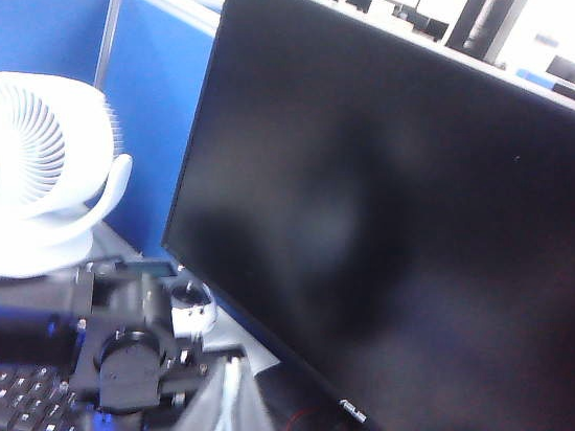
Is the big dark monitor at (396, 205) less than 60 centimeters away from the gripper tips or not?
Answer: yes
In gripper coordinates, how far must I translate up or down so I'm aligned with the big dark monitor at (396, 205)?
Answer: 15.6 centimeters down
